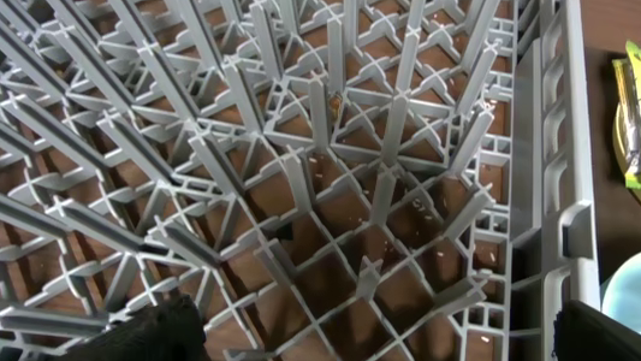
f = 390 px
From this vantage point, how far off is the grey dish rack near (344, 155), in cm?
30.7 cm
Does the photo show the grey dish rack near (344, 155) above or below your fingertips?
Above
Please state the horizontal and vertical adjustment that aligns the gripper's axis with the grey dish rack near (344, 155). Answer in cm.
Left 2.6 cm, down 4.6 cm
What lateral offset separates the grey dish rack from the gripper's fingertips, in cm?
Left 2.6 cm
